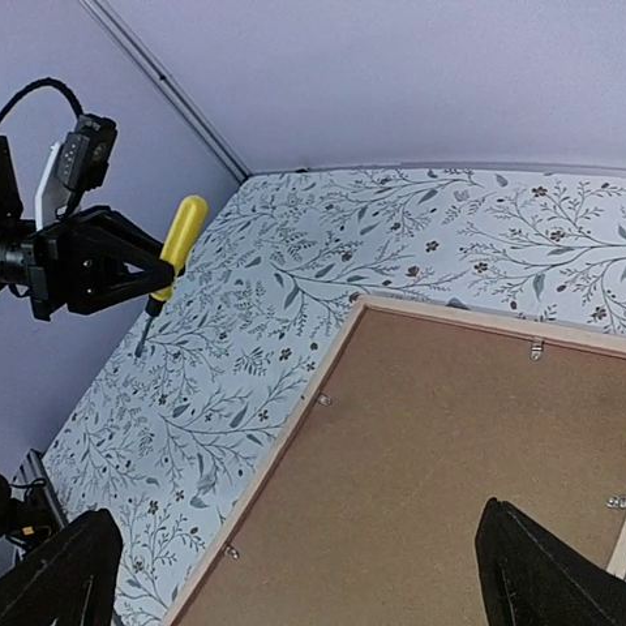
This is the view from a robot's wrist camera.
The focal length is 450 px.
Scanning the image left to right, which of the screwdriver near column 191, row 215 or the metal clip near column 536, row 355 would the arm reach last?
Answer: the metal clip
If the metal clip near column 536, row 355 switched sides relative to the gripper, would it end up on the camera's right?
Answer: no
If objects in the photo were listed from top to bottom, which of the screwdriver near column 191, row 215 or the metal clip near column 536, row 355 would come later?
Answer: the metal clip
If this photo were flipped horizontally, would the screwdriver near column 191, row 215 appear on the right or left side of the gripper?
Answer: right
